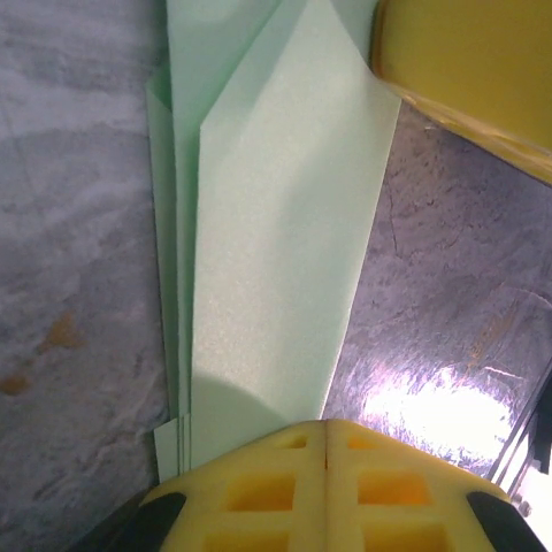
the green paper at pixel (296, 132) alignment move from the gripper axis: left 5 mm / up 61 mm
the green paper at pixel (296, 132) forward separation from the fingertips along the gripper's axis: 9 mm
